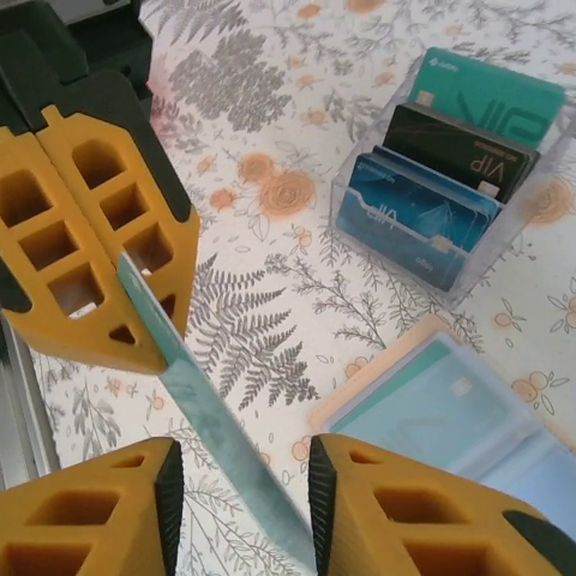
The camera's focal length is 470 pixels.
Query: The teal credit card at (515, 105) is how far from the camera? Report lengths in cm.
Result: 27.0 cm
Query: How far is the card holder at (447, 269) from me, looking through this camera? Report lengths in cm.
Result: 27.8 cm
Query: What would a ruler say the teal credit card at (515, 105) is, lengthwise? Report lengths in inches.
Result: 3.4 in
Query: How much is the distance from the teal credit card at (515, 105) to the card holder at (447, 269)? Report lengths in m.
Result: 0.102 m
